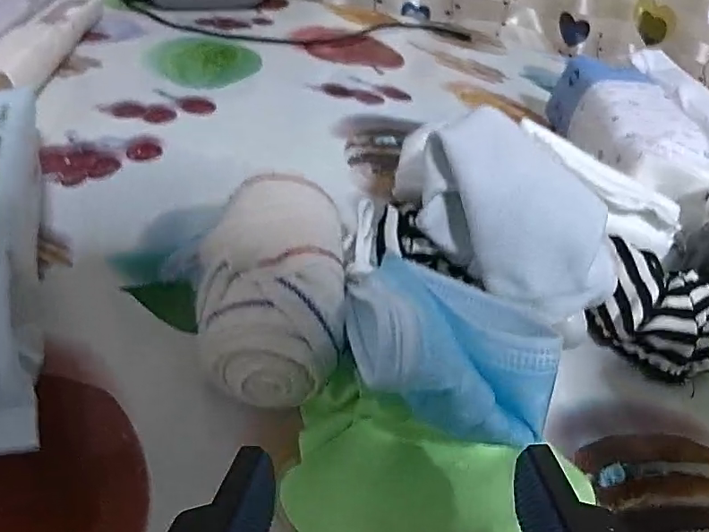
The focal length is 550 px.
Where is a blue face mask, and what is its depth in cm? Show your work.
Location: (470, 358)
Edges: (348, 312), (550, 398)
Apparent span = √((550 - 348)² + (398 - 312)²) = 220 px
Real span ≈ 5.9 cm
Depth = focal length × real span / apparent span = 550 × 5.9 / 220 = 14.8 cm
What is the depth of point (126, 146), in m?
0.254
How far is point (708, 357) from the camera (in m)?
0.221
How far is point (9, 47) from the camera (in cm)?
24.3
